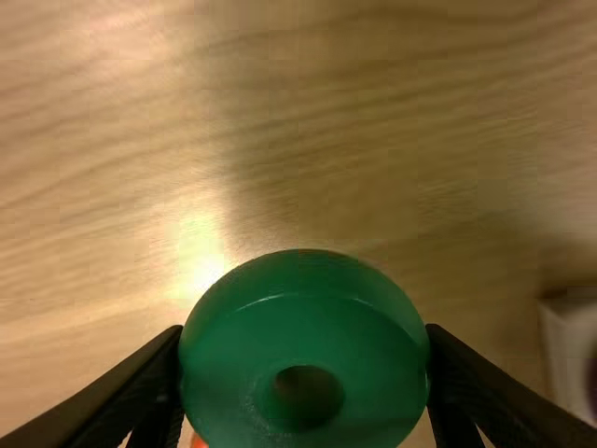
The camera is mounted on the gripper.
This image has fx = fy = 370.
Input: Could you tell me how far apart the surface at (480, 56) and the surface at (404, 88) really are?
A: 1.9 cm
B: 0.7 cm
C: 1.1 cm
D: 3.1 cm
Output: D: 3.1 cm
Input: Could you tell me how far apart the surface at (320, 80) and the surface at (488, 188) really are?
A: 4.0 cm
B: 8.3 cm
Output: B: 8.3 cm
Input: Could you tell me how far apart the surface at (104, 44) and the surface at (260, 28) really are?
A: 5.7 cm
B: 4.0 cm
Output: A: 5.7 cm
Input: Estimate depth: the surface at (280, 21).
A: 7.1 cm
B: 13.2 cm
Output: B: 13.2 cm
